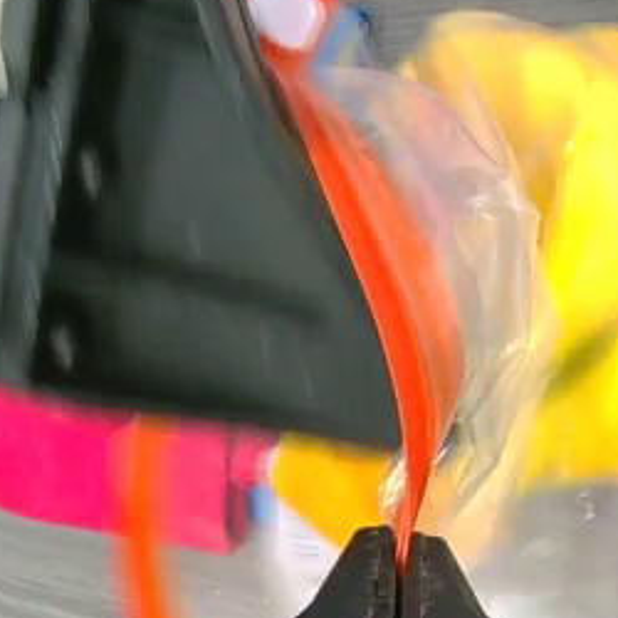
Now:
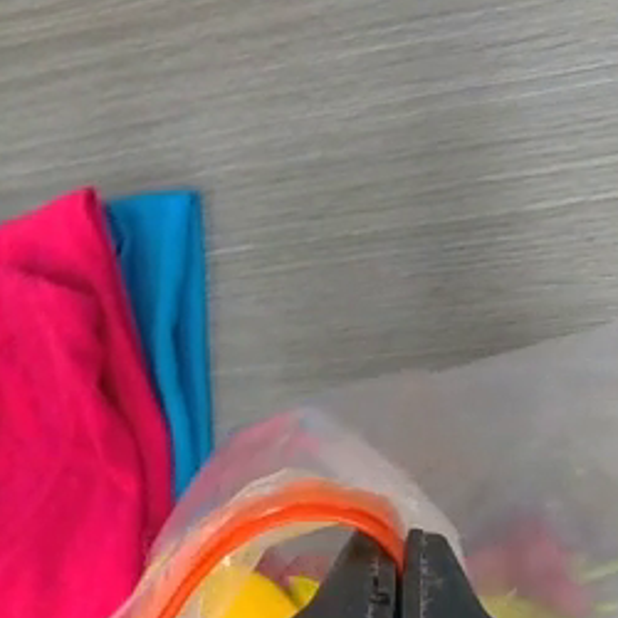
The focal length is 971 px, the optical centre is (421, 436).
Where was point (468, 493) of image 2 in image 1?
hidden
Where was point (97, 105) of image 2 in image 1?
out of view
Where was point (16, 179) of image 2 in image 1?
out of view
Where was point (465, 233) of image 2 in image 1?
out of view
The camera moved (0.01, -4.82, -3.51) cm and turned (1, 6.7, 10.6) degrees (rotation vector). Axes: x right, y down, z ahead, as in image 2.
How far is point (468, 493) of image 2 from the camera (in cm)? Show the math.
Same point in image 1: hidden, so can't triangulate
Depth by eye ≈ 38.2 cm
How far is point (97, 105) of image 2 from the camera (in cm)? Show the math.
Same point in image 1: out of view, so can't triangulate
Depth by eye ≈ 44.7 cm
